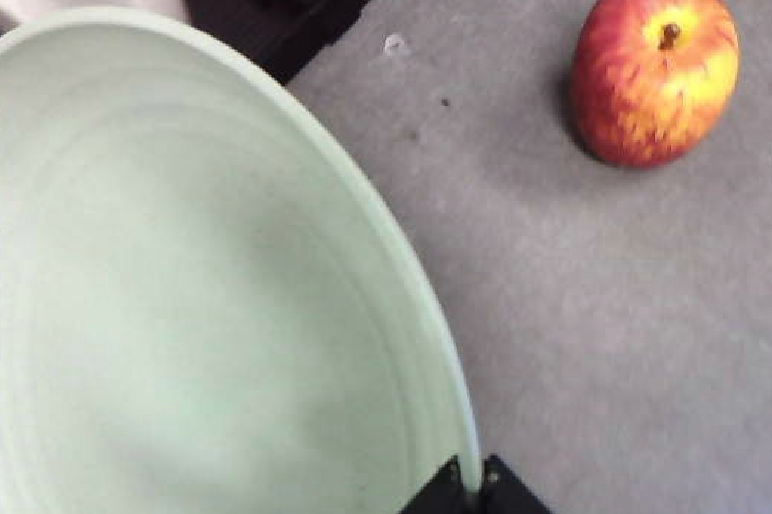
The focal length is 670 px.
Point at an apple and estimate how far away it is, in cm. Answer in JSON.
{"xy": [655, 76], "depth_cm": 28.6}
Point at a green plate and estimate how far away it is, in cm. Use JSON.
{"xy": [184, 328], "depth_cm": 17.6}
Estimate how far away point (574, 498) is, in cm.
29.7
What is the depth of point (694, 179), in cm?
32.9
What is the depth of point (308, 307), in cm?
15.7
